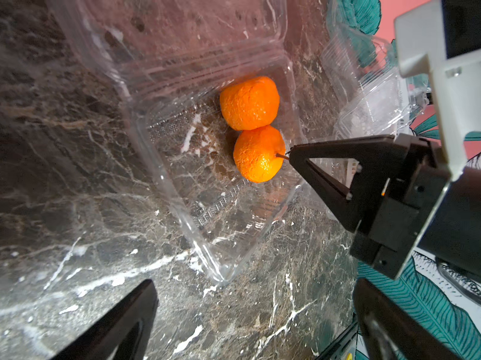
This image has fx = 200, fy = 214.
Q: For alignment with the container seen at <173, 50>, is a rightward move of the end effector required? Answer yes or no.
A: No
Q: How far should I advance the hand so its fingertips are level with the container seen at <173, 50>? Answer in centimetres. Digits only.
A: 13.5
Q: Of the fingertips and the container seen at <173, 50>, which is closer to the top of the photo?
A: The container seen at <173, 50>
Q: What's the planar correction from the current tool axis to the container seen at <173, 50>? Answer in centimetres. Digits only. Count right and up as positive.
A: (-6.8, 9.9)
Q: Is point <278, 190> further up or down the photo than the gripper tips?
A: Up
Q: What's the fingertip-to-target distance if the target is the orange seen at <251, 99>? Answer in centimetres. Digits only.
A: 14.0
